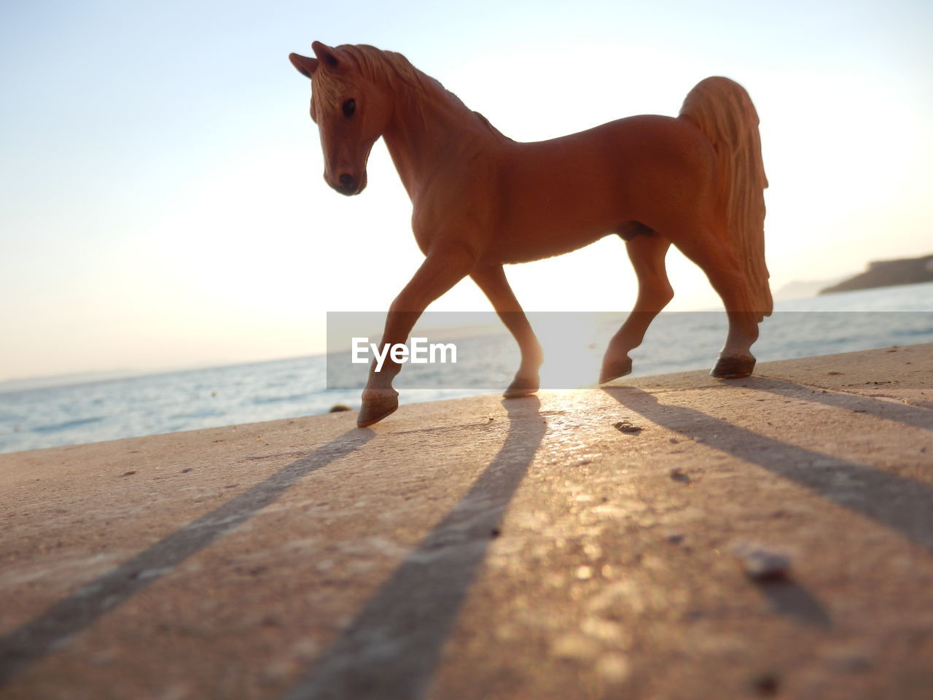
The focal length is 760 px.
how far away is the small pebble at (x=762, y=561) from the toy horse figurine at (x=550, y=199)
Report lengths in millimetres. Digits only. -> 143
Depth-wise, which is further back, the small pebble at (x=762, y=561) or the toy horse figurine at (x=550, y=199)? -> toy horse figurine
